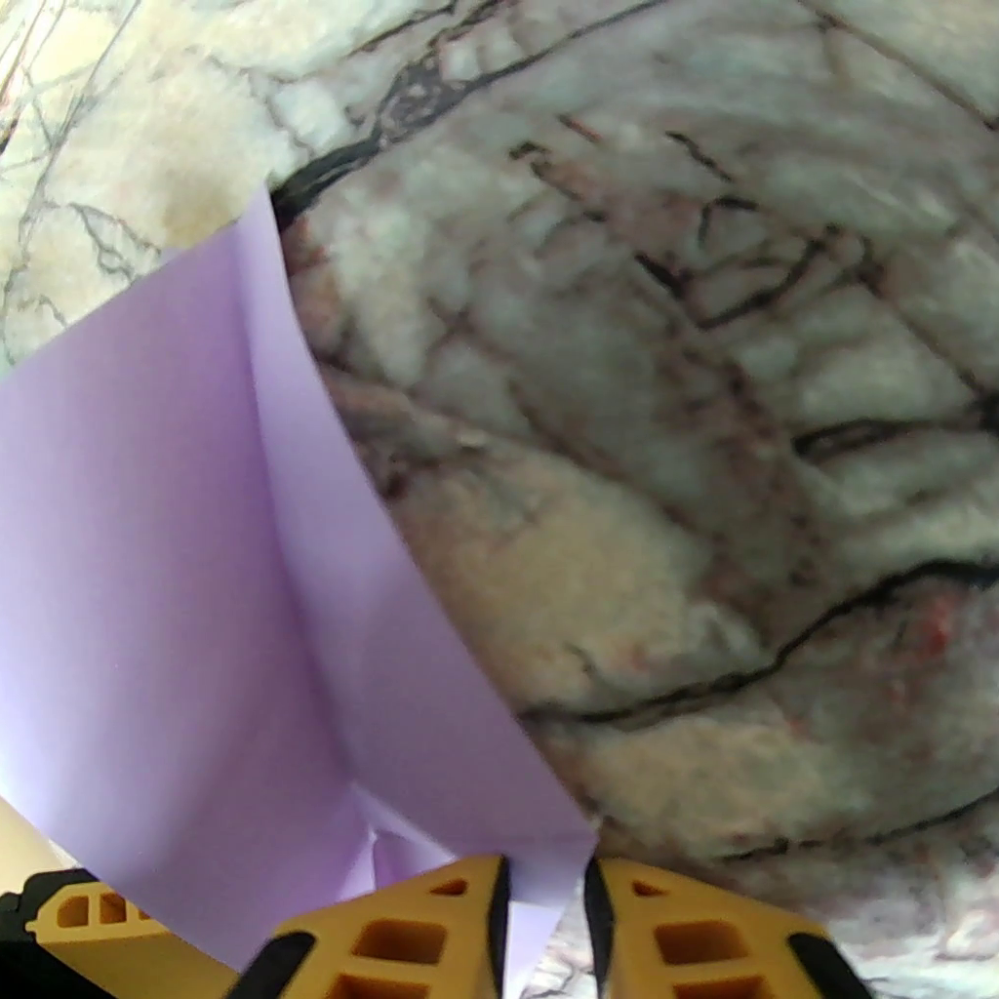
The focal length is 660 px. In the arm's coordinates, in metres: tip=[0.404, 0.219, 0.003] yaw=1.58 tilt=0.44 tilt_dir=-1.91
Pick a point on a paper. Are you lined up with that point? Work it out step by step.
Paper: pixel (248, 716)
Going straight down, the gripper lands at: (575, 831)
Offset right in the picture ≈ -0.043 m
Offset up in the picture ≈ 0.019 m
Picture right, in the arm's axes = (cos(yaw), sin(yaw)) = (cos(1.58), sin(1.58)) = (-0.009, 1.000)
Picture up, in the arm's axes = (-sin(yaw), cos(yaw)) = (-1.000, -0.009)
Move = offset right × picture right + offset up × picture up = -0.043 × (-0.009, 1.000) + 0.019 × (-1.000, -0.009) = (-0.019, -0.043) m
Goal = tip + move = (0.404, 0.219) + (-0.019, -0.043) = (0.385, 0.176) m
Length of the move = √((-0.019)² + (-0.043)²) = 0.047 m
Lined up (within 0.02 m)? 0.047 ≥ 0.02, so no
